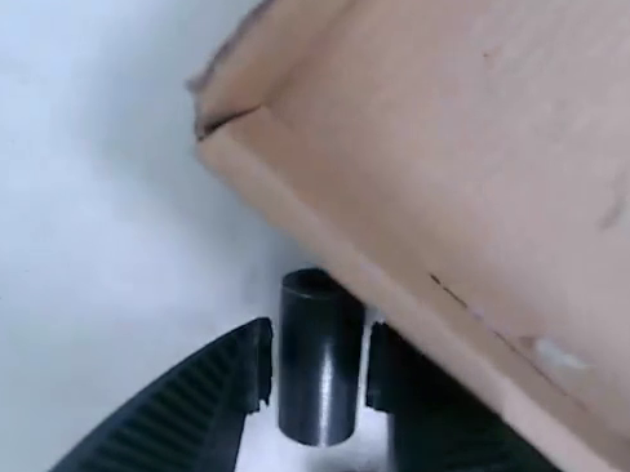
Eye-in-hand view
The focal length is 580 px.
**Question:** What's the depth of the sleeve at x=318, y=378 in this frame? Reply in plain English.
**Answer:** The z-distance from the camera to the sleeve at x=318, y=378 is 12.6cm.

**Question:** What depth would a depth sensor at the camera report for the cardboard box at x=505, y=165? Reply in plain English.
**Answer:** The cardboard box at x=505, y=165 is at a depth of 13.7cm.

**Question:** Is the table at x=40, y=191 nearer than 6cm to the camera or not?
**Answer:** No.

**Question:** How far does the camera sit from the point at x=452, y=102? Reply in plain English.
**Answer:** In camera coordinates, the point at x=452, y=102 has a depth of 13.3cm.

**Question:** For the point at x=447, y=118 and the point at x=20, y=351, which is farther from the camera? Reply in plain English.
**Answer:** As for the point at x=447, y=118 and the point at x=20, y=351, the farther away is the point at x=20, y=351.

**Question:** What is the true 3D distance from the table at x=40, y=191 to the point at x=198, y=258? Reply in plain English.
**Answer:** The direct distance between the table at x=40, y=191 and the point at x=198, y=258 works out to 4.2cm.

